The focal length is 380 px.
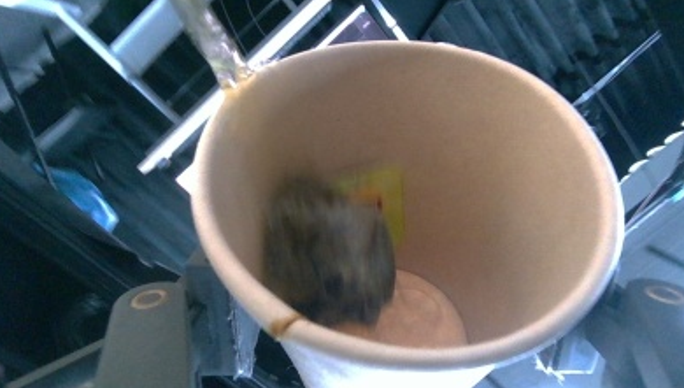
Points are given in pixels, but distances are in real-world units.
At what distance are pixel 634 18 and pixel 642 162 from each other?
877mm

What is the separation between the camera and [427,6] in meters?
1.579

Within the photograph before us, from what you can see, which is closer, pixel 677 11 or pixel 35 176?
pixel 35 176

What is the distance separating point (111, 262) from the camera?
1.146 m

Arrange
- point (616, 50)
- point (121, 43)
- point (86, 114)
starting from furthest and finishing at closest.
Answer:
point (616, 50)
point (121, 43)
point (86, 114)

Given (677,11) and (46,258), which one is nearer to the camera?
(46,258)

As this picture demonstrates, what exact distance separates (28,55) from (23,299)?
4.246 feet

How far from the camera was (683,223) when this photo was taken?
2467 millimetres

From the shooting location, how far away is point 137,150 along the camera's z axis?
205.9 cm

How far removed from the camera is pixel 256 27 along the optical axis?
1.882 m

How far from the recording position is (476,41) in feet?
6.973

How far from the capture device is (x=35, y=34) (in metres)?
1.656

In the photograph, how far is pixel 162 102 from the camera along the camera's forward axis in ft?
5.709

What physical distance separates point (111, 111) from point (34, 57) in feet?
1.642

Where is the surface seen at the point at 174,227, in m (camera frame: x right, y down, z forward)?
(-0.975, 0.194, 2.222)

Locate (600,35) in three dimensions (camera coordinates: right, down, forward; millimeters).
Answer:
(1485, -906, 2147)

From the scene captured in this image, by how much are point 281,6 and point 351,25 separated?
37.9cm
